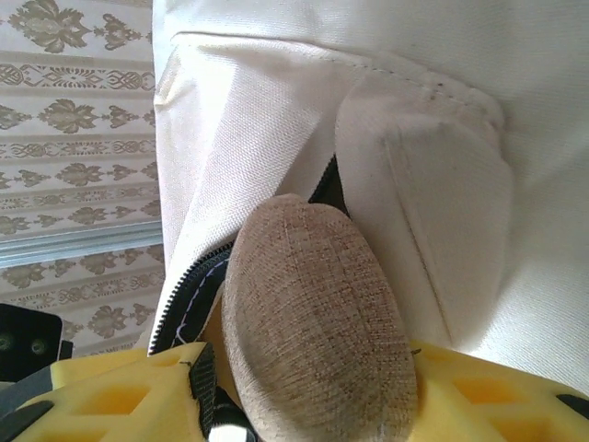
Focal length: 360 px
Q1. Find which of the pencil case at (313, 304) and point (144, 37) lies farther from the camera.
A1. point (144, 37)

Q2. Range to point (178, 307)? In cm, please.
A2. around 11.1cm

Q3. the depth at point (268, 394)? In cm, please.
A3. around 7.0cm

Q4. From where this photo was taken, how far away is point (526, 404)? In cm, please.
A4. around 6.0cm

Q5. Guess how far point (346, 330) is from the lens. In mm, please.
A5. around 68mm

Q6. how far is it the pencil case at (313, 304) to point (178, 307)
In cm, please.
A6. around 5.8cm

